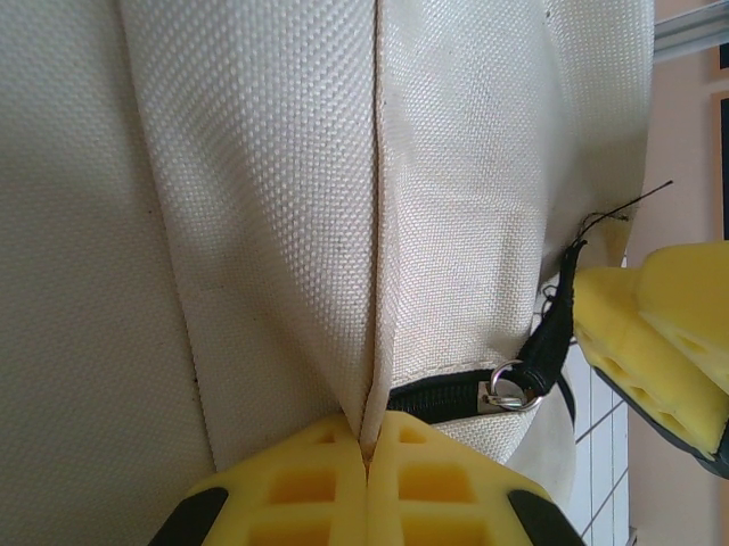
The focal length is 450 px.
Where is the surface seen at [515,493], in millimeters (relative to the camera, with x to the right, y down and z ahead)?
(22, 31, 63)

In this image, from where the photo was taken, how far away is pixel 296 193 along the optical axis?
6.3 centimetres

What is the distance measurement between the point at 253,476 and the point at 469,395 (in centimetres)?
5.4

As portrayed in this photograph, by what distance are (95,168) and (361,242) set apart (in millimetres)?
38

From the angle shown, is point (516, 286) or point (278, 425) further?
point (516, 286)

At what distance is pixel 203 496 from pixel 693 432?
14.3 cm

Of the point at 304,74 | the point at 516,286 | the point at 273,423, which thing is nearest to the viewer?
the point at 304,74

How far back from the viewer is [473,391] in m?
0.104

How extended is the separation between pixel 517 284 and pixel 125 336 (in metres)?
0.086

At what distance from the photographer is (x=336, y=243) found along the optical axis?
0.066 metres

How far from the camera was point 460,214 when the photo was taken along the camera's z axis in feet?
0.330

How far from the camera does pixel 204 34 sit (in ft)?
0.177

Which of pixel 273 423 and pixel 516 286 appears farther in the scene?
pixel 516 286

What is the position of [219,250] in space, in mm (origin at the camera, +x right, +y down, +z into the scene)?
(-22, -4, 69)

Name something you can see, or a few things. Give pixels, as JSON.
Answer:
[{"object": "zipper pull ring", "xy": [508, 394]}]

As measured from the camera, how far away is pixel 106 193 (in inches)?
2.44

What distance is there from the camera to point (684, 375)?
132mm

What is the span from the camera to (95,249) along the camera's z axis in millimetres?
63
